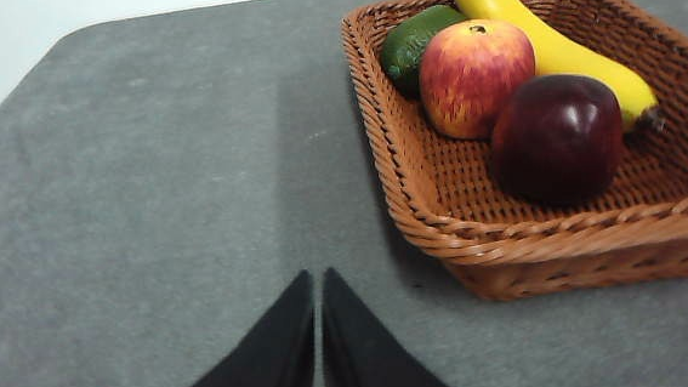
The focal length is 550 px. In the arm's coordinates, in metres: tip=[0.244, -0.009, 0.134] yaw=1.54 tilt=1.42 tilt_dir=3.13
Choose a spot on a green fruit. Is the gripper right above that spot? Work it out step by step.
Green fruit: pixel (413, 44)
Going straight down, the gripper lands: below the picture
Gap right in the picture ≈ 0.059 m
Gap up in the picture ≈ 0.278 m
Picture right, in the arm's axes = (cos(yaw), sin(yaw)) = (cos(1.54), sin(1.54)) = (0.031, 1.000)
Picture up, in the arm's axes = (-sin(yaw), cos(yaw)) = (-1.000, 0.031)
Move = gap right × picture right + gap up × picture up = 0.059 × (0.031, 1.000) + 0.278 × (-1.000, 0.031) = (-0.276, 0.068) m
Target = tip + move = (0.244, -0.009) + (-0.276, 0.068) = (-0.032, 0.059) m
Distance to move = √((-0.276)² + 0.068²) = 0.284 m
Lined up (within 0.02 m)? 0.284 ≥ 0.02, so no
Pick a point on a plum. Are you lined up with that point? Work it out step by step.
Plum: pixel (555, 136)
Going straight down, the gripper lands: below the picture
Gap right in the picture ≈ 0.109 m
Gap up in the picture ≈ 0.147 m
Picture right, in the arm's axes = (cos(yaw), sin(yaw)) = (cos(1.54), sin(1.54)) = (0.031, 1.000)
Picture up, in the arm's axes = (-sin(yaw), cos(yaw)) = (-1.000, 0.031)
Move = gap right × picture right + gap up × picture up = 0.109 × (0.031, 1.000) + 0.147 × (-1.000, 0.031) = (-0.144, 0.114) m
Target = tip + move = (0.244, -0.009) + (-0.144, 0.114) = (0.100, 0.105) m
Distance to move = √((-0.144)² + 0.114²) = 0.184 m
Lined up (within 0.02 m)? 0.184 ≥ 0.02, so no
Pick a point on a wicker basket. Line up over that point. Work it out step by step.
Wicker basket: pixel (504, 250)
Going straight down, the gripper lands: below the picture
Gap right in the picture ≈ 0.062 m
Gap up in the picture ≈ 0.068 m
Picture right, in the arm's axes = (cos(yaw), sin(yaw)) = (cos(1.54), sin(1.54)) = (0.031, 1.000)
Picture up, in the arm's axes = (-sin(yaw), cos(yaw)) = (-1.000, 0.031)
Move = gap right × picture right + gap up × picture up = 0.062 × (0.031, 1.000) + 0.068 × (-1.000, 0.031) = (-0.066, 0.064) m
Target = tip + move = (0.244, -0.009) + (-0.066, 0.064) = (0.178, 0.055) m
Distance to move = √((-0.066)² + 0.064²) = 0.092 m
Lined up before moving (within 0.02 m)? 0.092 ≥ 0.02, so no
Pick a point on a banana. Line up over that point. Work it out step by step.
Banana: pixel (540, 32)
Going straight down, the gripper lands: below the picture
Gap right in the picture ≈ 0.143 m
Gap up in the picture ≈ 0.269 m
Picture right, in the arm's axes = (cos(yaw), sin(yaw)) = (cos(1.54), sin(1.54)) = (0.031, 1.000)
Picture up, in the arm's axes = (-sin(yaw), cos(yaw)) = (-1.000, 0.031)
Move = gap right × picture right + gap up × picture up = 0.143 × (0.031, 1.000) + 0.269 × (-1.000, 0.031) = (-0.265, 0.151) m
Target = tip + move = (0.244, -0.009) + (-0.265, 0.151) = (-0.021, 0.142) m
Distance to move = √((-0.265)² + 0.151²) = 0.305 m
Lined up before moving (within 0.02 m)? 0.305 ≥ 0.02, so no
